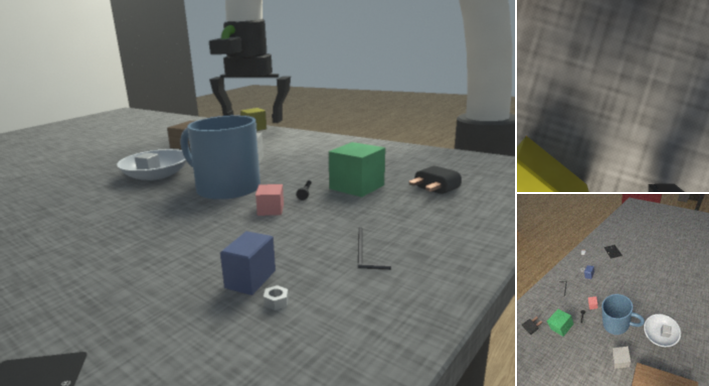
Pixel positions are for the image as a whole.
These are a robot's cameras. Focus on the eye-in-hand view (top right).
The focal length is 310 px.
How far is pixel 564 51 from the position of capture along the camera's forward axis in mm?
137

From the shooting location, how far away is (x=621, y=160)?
14.7cm

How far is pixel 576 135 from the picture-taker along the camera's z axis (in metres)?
0.142

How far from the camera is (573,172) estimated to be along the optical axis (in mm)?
143

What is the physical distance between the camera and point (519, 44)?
133 mm
